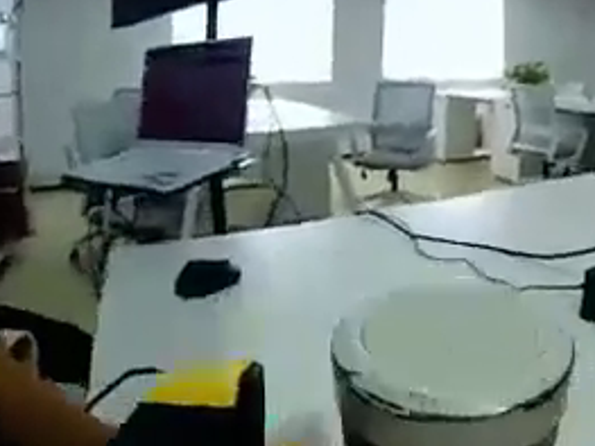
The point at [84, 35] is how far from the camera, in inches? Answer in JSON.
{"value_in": 162.3}
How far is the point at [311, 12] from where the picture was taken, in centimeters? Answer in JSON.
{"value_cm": 456.2}
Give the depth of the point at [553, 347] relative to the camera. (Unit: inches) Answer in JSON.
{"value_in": 4.0}
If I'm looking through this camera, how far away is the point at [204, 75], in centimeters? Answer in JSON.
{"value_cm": 100.7}
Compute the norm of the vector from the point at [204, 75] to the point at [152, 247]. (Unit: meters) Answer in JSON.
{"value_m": 0.406}
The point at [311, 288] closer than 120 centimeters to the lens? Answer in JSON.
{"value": true}
